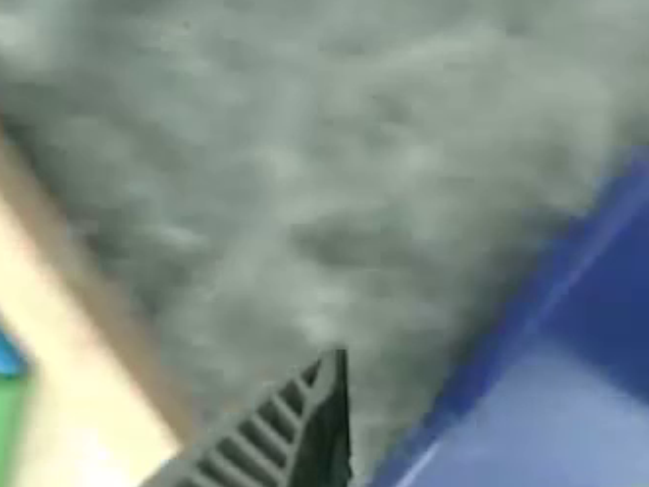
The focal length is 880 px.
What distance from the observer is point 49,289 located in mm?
113

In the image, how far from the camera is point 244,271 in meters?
0.117

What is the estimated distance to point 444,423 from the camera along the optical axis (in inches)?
4.64

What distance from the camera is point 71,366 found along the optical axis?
0.385ft

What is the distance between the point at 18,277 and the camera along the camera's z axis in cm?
11.3

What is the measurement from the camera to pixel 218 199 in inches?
4.47

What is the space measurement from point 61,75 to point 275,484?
0.053 m

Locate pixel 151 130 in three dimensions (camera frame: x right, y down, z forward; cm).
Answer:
(-2.0, -1.3, 11.1)

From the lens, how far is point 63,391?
4.69 inches

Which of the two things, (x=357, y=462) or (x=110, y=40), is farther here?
(x=357, y=462)

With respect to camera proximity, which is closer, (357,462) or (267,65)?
(267,65)

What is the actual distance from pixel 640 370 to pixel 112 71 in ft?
0.248

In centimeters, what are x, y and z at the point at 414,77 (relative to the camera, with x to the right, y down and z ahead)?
(1.1, -2.0, 10.5)

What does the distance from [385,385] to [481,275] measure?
0.070ft

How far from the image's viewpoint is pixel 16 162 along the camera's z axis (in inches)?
4.47

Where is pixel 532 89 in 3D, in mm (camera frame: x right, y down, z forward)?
(25, -18, 104)

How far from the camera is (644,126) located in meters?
0.104

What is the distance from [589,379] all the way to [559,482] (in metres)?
0.019

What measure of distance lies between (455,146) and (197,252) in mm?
36
